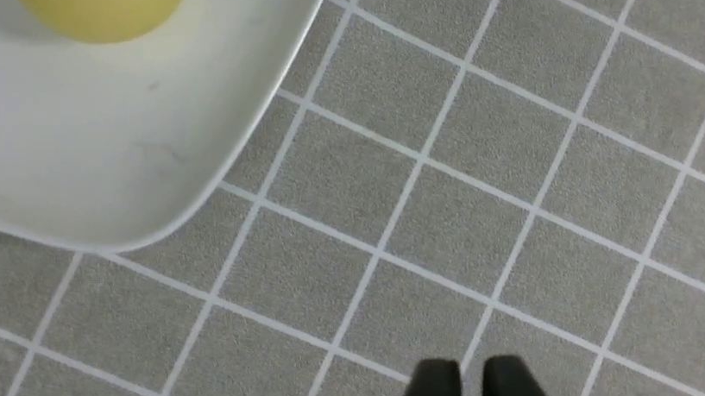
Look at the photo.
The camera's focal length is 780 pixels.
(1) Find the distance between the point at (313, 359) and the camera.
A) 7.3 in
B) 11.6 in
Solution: B)
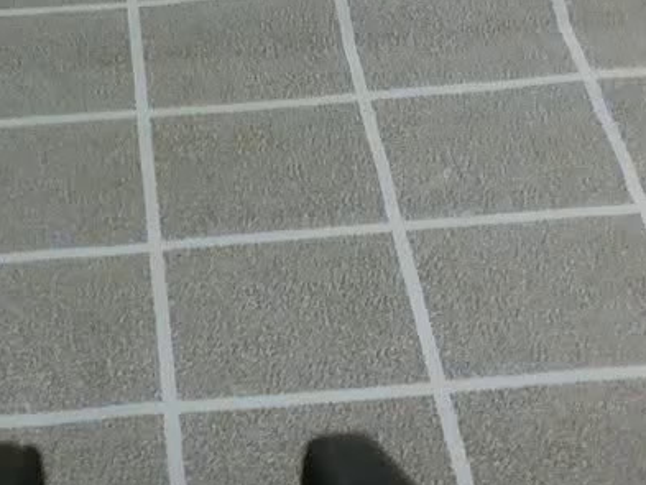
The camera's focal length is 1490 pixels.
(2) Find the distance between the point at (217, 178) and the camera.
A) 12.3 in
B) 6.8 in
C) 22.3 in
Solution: A)
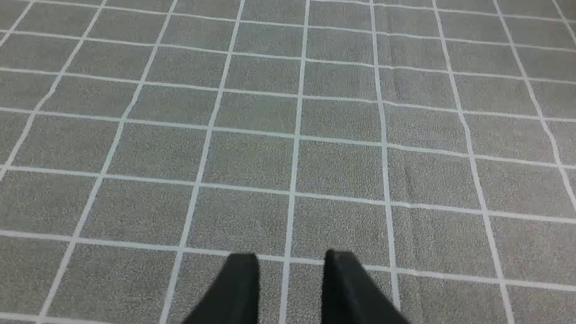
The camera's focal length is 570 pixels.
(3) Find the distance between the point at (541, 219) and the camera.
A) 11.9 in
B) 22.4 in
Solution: A)
